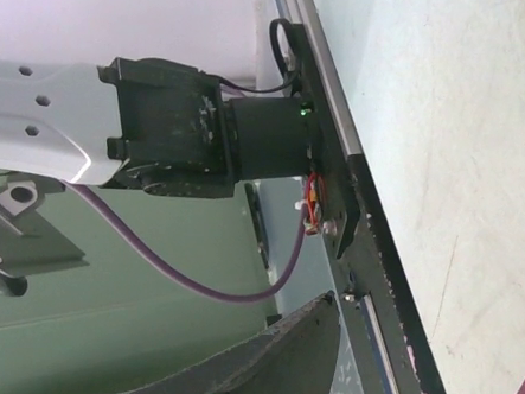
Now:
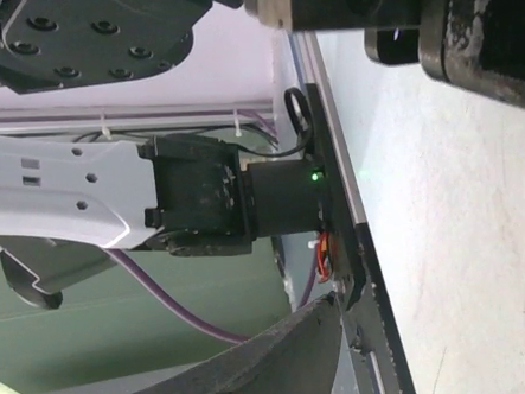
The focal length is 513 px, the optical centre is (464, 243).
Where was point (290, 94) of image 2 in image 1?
[274, 26]
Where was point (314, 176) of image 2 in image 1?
[302, 111]
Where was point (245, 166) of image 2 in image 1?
[227, 99]
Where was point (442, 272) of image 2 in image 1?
[452, 146]
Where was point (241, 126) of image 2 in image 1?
hidden
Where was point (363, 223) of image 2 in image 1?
[356, 153]
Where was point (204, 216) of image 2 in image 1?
[181, 143]
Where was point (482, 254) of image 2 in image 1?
[504, 91]
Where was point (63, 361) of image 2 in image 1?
[32, 381]
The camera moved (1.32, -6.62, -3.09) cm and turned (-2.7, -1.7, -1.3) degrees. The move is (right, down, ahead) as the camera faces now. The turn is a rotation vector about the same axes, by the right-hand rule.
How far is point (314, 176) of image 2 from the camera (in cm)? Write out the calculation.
In image 1: (302, 111)
Lens distortion: small
With the camera's turn undone = (302, 111) rotated by (2.7, 1.7, 1.3) degrees = (320, 83)
Shift in y = 83 − 176 = -93 px
Pixels from centre = 83 − 243 = -160 px
Depth = (focal length × move down − pixels from centre × move ahead) ÷ shift = (513 × (-6.62) − (-160) × (-3.09)) ÷ (-93) = (-3396.06 − 494.4) ÷ (-93) = -3890.46 ÷ (-93) = 41.8 cm
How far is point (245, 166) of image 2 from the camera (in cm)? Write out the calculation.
In image 1: (227, 99)
Lens distortion: small
With the camera's turn undone = (227, 99) rotated by (2.7, 1.7, 1.3) degrees = (246, 69)
Shift in y = 69 − 166 = -97 px
Pixels from centre = 69 − 243 = -174 px
Depth = (focal length × move down − pixels from centre × move ahead) ÷ shift = (513 × (-6.62) − (-174) × (-3.09)) ÷ (-97) = (-3396.06 − 537.66) ÷ (-97) = -3933.72 ÷ (-97) = 40.6 cm
